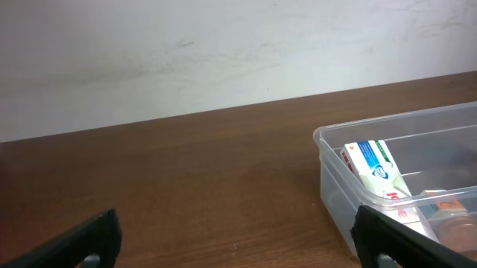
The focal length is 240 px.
Prompt: What's the z-distance of the container located at <429, 136> from the camera?
Response: 12.5 in

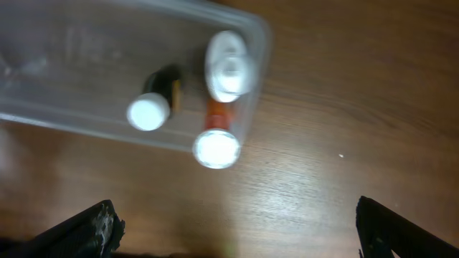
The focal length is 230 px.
Prompt: What's the z-distance of the container located at <83, 46> from the camera?
Response: 11.1 in

